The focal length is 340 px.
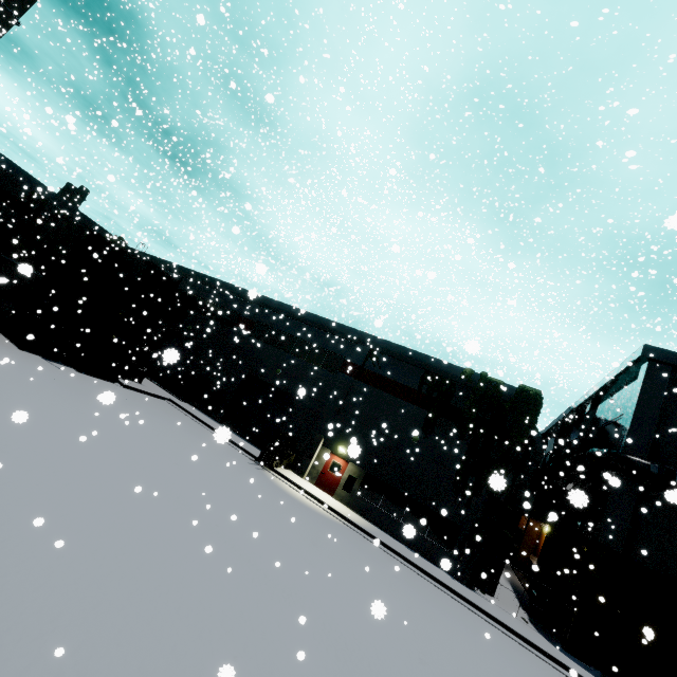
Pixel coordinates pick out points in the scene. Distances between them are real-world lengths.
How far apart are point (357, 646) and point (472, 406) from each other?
14.9m

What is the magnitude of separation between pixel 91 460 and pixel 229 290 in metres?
22.9

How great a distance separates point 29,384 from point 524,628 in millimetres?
23897

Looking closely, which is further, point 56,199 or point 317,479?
point 56,199

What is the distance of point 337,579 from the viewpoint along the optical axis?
11.1 meters

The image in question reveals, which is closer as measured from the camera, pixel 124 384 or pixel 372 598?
pixel 372 598

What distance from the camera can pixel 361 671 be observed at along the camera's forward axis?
23.9ft

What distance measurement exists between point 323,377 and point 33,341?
17.1 meters

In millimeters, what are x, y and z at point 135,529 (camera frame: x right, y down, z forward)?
(-4811, 4535, 8039)

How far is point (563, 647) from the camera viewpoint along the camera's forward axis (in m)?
15.4

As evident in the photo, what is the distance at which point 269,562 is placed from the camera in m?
9.80

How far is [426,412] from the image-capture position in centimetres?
2152

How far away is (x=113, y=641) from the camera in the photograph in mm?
5055

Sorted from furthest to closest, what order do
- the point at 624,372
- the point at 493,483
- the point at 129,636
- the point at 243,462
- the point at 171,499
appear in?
1. the point at 624,372
2. the point at 243,462
3. the point at 171,499
4. the point at 129,636
5. the point at 493,483

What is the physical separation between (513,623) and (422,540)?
16.7ft

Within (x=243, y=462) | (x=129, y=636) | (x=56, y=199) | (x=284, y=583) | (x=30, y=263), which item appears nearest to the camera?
(x=129, y=636)

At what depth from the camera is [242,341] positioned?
94.3 feet

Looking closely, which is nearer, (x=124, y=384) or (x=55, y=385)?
(x=55, y=385)

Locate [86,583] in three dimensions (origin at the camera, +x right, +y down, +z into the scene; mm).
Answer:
(-4338, 4211, 5820)

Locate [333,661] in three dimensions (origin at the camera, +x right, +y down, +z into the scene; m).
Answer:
(-0.10, 6.79, 7.12)

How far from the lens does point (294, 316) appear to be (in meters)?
27.7

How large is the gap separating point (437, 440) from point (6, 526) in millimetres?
19064

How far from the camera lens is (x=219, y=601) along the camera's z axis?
23.3 ft
